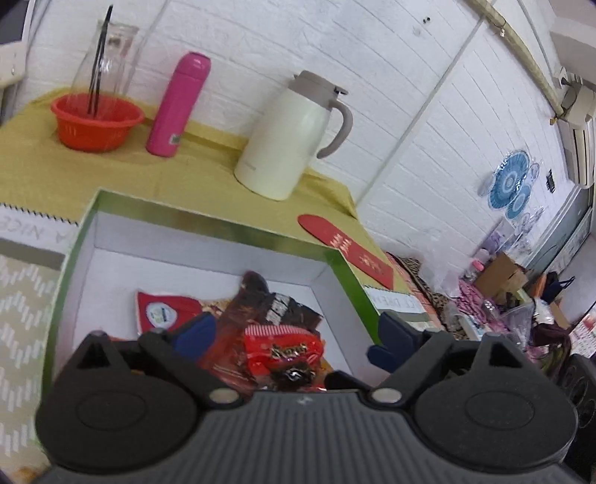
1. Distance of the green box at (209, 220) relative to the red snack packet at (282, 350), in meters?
The actual distance between the red snack packet at (282, 350) and the green box at (209, 220) is close to 0.136 m.
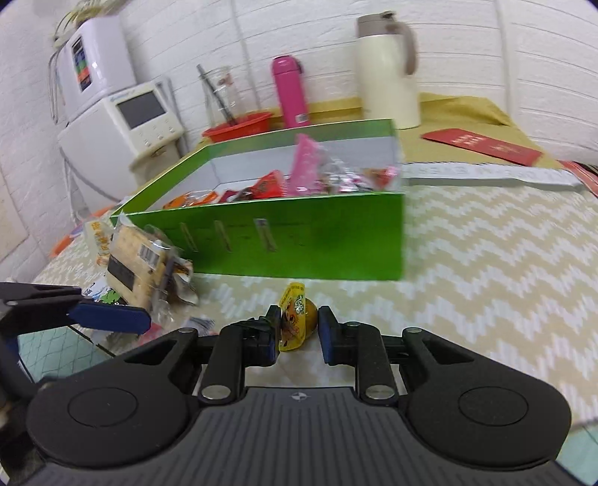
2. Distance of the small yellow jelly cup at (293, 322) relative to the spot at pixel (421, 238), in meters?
The actual distance between the spot at pixel (421, 238) and the small yellow jelly cup at (293, 322) is close to 0.139 m.
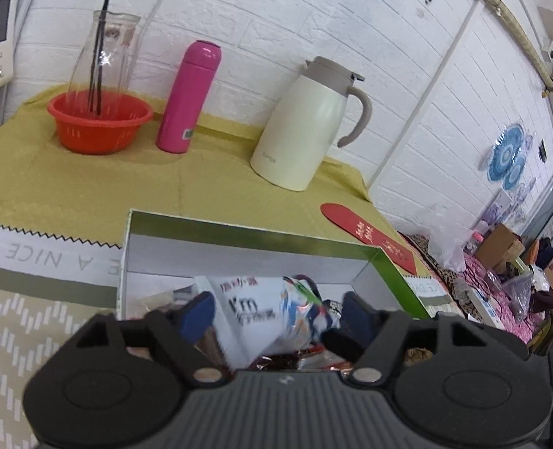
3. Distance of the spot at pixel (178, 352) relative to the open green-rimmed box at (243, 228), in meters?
The actual distance between the open green-rimmed box at (243, 228) and the spot at pixel (178, 352) is close to 0.160 m.
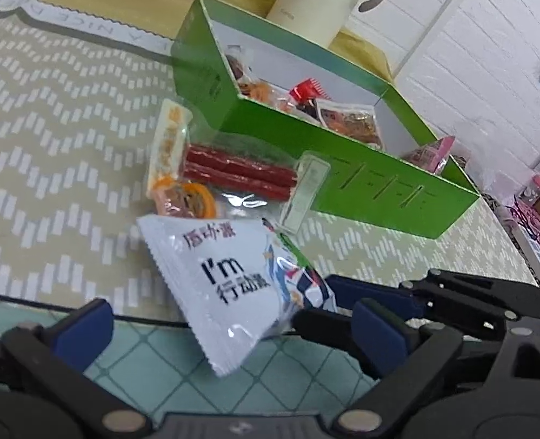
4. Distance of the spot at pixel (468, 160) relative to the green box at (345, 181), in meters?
The actual distance between the green box at (345, 181) and the spot at pixel (468, 160) is close to 0.914 m.
